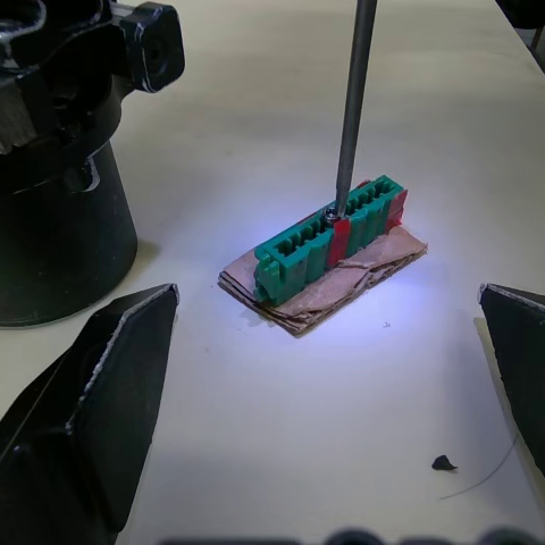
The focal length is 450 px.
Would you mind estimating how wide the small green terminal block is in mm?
14 mm
